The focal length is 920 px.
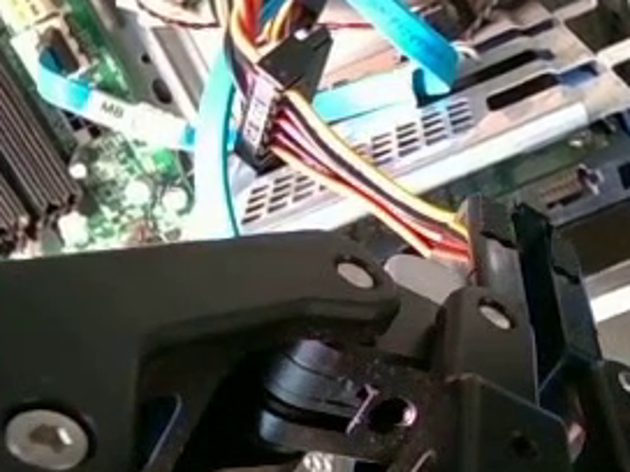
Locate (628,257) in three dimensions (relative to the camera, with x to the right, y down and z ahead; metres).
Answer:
(0.064, 0.004, 0.182)

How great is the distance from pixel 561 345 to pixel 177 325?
58 mm

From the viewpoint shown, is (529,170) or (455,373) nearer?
(455,373)

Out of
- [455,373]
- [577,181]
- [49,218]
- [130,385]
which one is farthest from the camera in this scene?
[49,218]

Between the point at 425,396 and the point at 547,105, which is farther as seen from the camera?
the point at 547,105

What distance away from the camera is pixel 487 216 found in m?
0.15

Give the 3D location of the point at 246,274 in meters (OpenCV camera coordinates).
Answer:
(-0.008, 0.004, 0.107)

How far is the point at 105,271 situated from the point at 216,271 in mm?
13

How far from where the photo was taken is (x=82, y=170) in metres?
0.32

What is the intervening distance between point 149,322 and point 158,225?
244 mm

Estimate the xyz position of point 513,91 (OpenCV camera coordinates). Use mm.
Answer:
(45, -33, 209)

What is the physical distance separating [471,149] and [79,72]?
0.17 meters

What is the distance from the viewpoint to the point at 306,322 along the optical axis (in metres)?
0.11

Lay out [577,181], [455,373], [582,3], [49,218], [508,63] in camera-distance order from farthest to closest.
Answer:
1. [49,218]
2. [582,3]
3. [508,63]
4. [577,181]
5. [455,373]

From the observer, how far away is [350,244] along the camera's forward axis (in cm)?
12.2

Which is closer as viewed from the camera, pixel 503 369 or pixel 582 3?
pixel 503 369

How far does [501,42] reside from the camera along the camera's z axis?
0.25 meters

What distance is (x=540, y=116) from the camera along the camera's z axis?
18.3cm

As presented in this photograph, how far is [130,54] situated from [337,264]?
0.22 m

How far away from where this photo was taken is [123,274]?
0.10 meters

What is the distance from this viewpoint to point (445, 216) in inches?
6.30

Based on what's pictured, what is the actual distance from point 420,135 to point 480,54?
5.2 cm

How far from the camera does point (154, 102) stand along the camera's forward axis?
32.7 centimetres
